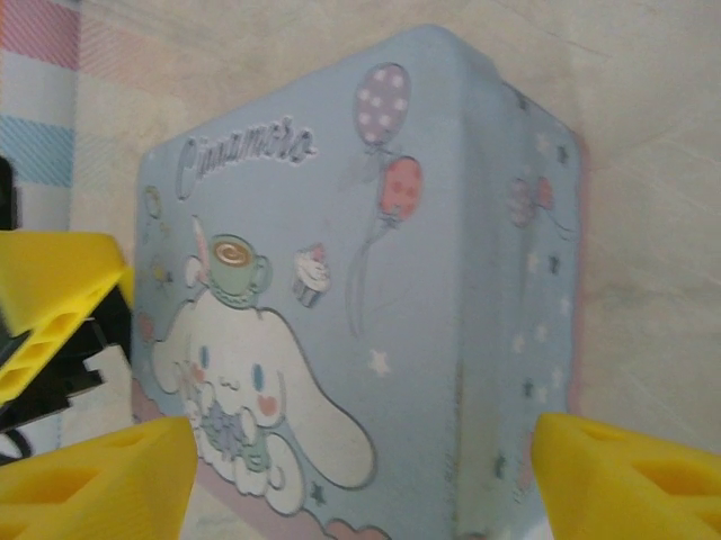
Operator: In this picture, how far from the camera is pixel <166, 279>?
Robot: From where the picture was taken, pixel <166, 279> is about 17.8cm away.
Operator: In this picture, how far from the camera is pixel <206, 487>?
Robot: From where the picture was taken, pixel <206, 487> is about 15.4cm away.
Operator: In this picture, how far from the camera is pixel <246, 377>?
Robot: From where the picture was taken, pixel <246, 377> is about 13.5cm away.
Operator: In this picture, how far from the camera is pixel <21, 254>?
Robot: From where the picture was taken, pixel <21, 254> is about 13.3cm away.
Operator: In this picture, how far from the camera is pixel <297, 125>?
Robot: From where the picture was taken, pixel <297, 125> is about 11.7cm away.
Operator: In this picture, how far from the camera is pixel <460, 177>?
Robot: From where the picture was taken, pixel <460, 177> is about 8.2cm away.
